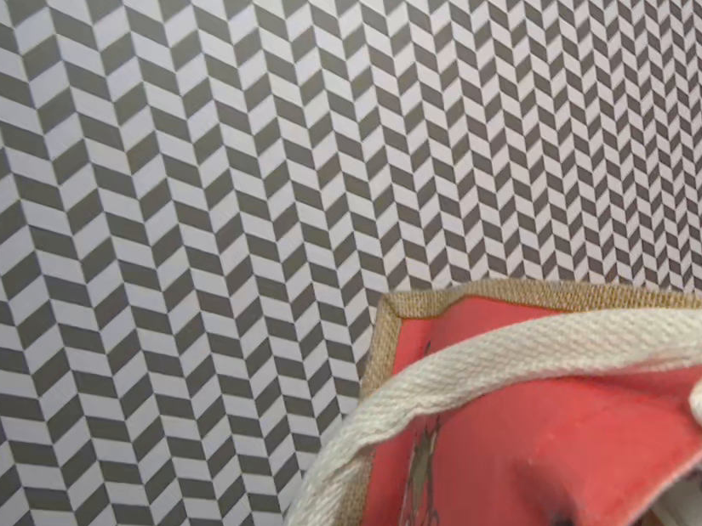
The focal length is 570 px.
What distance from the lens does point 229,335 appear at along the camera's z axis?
62.7 centimetres

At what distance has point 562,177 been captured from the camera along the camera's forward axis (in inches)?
27.25

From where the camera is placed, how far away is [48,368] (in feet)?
1.947

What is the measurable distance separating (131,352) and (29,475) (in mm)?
111

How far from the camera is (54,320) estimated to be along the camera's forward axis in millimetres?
588

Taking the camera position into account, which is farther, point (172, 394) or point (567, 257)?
point (567, 257)

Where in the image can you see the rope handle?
(486,365)

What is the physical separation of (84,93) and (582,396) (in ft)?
1.803

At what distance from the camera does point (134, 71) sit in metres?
0.571

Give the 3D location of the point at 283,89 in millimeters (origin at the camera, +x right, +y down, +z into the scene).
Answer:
(-58, -159, 602)

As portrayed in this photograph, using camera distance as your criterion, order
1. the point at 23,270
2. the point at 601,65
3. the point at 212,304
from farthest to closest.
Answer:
1. the point at 601,65
2. the point at 212,304
3. the point at 23,270

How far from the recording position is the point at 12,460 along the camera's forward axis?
23.52 inches

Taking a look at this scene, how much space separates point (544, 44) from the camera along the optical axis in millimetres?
658

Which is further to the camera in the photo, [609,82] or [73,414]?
[609,82]

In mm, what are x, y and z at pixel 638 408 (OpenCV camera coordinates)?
(50, 25, 93)

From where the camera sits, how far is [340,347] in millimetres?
658

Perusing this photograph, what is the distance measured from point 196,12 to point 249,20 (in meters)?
0.042

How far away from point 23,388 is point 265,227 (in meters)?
0.215
